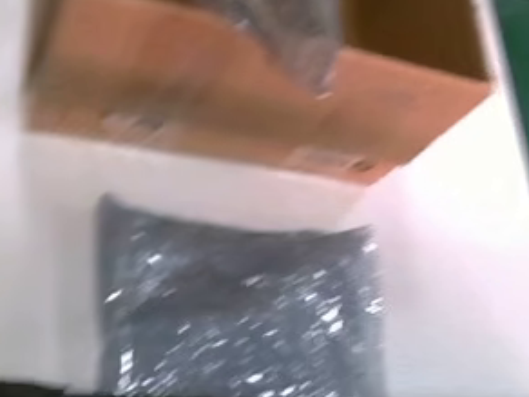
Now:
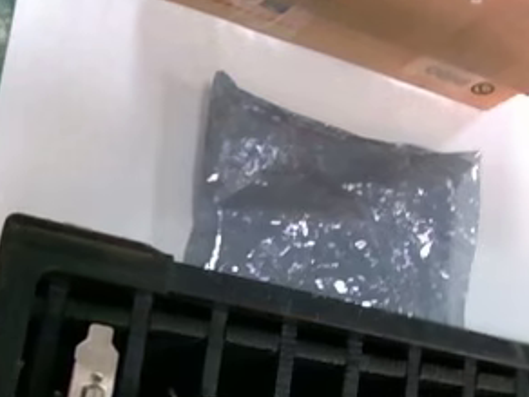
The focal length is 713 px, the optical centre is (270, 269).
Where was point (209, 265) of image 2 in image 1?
[119, 385]
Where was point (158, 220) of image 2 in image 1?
[64, 348]
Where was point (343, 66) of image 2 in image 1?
[227, 167]
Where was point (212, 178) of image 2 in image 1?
[112, 298]
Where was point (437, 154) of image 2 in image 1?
[331, 235]
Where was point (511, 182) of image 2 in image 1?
[408, 247]
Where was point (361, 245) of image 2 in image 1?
[271, 335]
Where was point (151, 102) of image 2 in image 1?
[42, 233]
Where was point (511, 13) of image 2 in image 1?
[368, 98]
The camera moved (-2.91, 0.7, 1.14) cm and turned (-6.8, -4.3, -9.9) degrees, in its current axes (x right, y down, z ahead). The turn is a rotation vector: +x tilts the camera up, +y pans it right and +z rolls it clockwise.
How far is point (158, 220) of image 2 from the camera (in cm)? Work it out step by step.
Same point in image 1: (64, 348)
Lens distortion: small
Without the rotation = (64, 348) rotated by (6.8, 4.3, 9.9) degrees = (118, 232)
Shift in x = 118 - 158 = -40 px
Pixels from centre = 118 - 270 = -152 px
Depth = (focal length · move right - pixels from centre · move ahead) / shift = (713 · (-2.91) - (-152) · 1.14) / (-40) = (-2074.83 - (-173.28)) / (-40) = -1901.55 / (-40) = 47.5 cm
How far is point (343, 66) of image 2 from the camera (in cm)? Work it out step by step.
Same point in image 1: (227, 167)
Lens distortion: small
Without the rotation = (227, 167) rotated by (6.8, 4.3, 9.9) degrees = (306, 78)
Shift in x = 306 - 343 = -37 px
Pixels from centre = 306 - 270 = 36 px
Depth = (focal length · move right - pixels from centre · move ahead) / shift = (713 · (-2.91) - 36 · 1.14) / (-37) = (-2074.83 - 41.04) / (-37) = -2115.87 / (-37) = 57.2 cm
